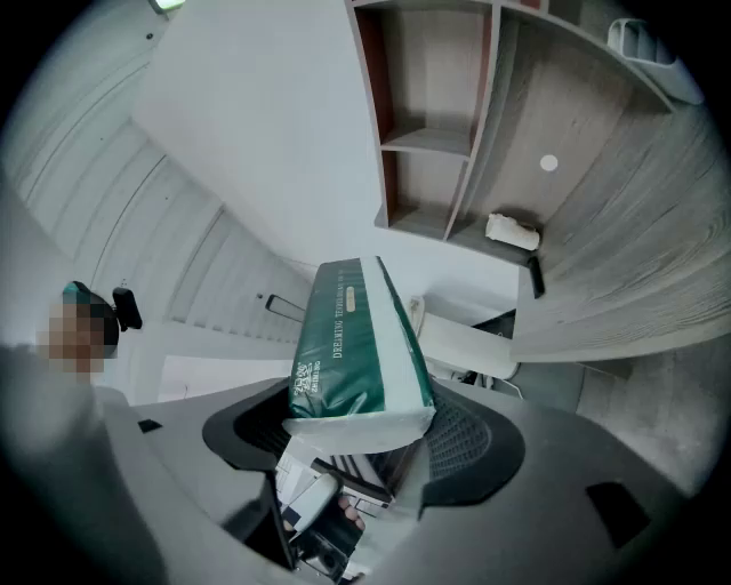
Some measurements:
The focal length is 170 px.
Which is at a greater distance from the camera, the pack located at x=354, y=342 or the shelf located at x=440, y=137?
The shelf
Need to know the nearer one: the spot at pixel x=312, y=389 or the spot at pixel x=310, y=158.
The spot at pixel x=312, y=389
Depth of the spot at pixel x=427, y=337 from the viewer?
Roughly 104.5cm
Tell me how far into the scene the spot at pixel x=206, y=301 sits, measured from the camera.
Roughly 123.7cm
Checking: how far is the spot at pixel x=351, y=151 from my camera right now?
Roughly 48.0cm
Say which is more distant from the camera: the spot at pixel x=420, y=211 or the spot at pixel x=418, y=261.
The spot at pixel x=418, y=261
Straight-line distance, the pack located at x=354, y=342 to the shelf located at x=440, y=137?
Roughly 49.1cm
